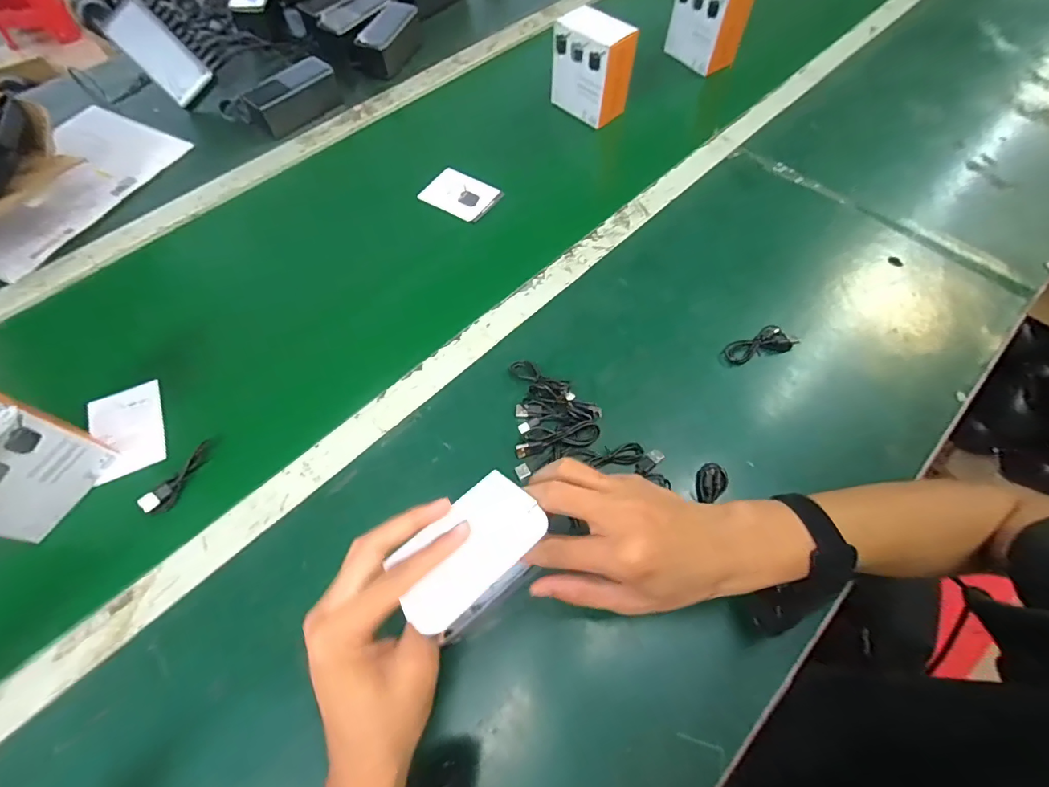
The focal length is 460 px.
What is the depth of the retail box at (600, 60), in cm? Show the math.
Endpoints: (594, 8), (594, 128)
True size ≈ 17.4 cm
Size in pixels = 128 − 8 = 120 px
Depth = focal length × true size / size in pixels = 460 × 17.4 / 120 = 66.7 cm
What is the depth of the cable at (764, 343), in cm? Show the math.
Endpoints: (722, 359), (796, 338)
True size ≈ 8.5 cm
Size in pixels = √((796 − 722)² + (359 − 338)²) = 77 px
Depth = focal length × true size / size in pixels = 460 × 8.5 / 77 = 50.8 cm
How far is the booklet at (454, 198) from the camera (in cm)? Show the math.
Endpoints: (417, 198), (502, 194)
True size ≈ 11.7 cm
Size in pixels = √((502 − 417)² + (198 − 194)²) = 85 px
Depth = focal length × true size / size in pixels = 460 × 11.7 / 85 = 63.3 cm
